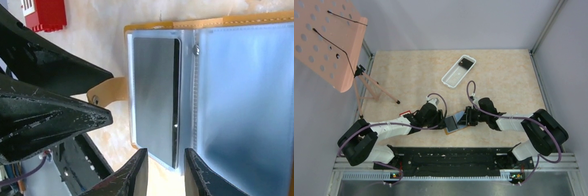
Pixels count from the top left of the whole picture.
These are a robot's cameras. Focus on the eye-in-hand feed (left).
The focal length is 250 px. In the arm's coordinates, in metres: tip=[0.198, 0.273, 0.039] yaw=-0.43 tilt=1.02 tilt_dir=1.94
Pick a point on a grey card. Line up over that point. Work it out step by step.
Grey card: pixel (155, 100)
Going straight down, the gripper lands at: (182, 148)
Gap right in the image: about -0.026 m
Gap up in the image: about 0.028 m
Image right, in the arm's axes = (cos(yaw), sin(yaw)) = (cos(-0.43), sin(-0.43)) = (0.909, -0.417)
Image up, in the arm's axes = (-sin(yaw), cos(yaw)) = (0.417, 0.909)
Move = gap right * image right + gap up * image up = -0.026 * (0.909, -0.417) + 0.028 * (0.417, 0.909) = (-0.012, 0.036) m
New position = tip + move = (0.198, 0.273) + (-0.012, 0.036) = (0.186, 0.309) m
Length of the move = sqrt((-0.012)^2 + 0.036^2) = 0.038 m
Lined up before moving (within 0.02 m)? 0.038 >= 0.02, so no
